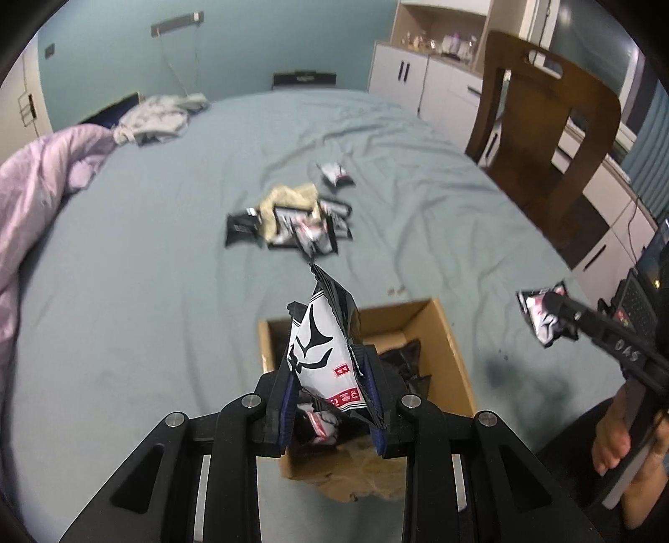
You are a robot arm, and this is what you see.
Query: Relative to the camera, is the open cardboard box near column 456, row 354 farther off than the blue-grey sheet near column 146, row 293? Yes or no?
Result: No
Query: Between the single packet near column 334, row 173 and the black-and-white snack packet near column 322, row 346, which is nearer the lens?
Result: The black-and-white snack packet
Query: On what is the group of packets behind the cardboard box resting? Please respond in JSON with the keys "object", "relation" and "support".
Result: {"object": "group of packets", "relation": "on", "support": "bed"}
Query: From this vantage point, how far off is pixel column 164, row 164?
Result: About 44.4 cm
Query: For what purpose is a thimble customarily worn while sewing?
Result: To protect the finger
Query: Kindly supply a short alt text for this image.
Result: Two grippers handle small packets above a bed in a bedroom.
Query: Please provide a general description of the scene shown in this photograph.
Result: The photograph shows a bedroom in which a gripper holds a small packet above an open container on a bed. More packets lie further back on the bed, and a second gripper, operated by a person, is visible on the right. White cabinets and a wooden chair stand beyond the bed.
